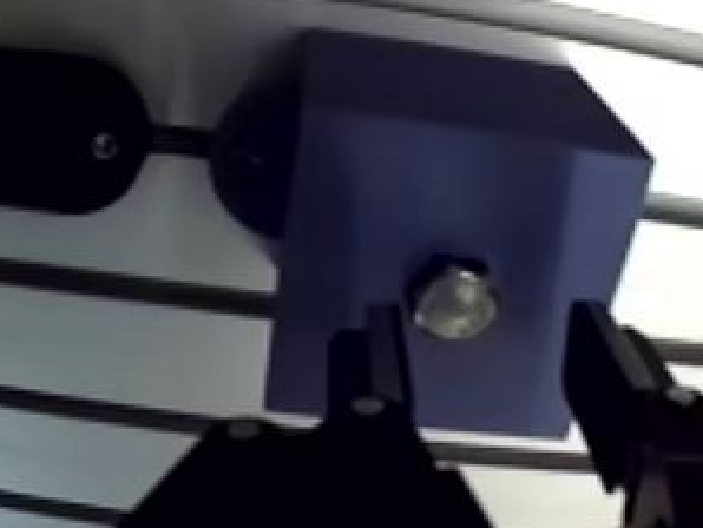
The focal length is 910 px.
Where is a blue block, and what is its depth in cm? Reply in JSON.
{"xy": [468, 159], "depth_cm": 17.9}
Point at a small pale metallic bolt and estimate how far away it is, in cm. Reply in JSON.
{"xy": [451, 291], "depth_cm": 18.6}
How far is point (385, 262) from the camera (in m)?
0.188
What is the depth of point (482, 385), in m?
0.201
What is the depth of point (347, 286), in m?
0.190
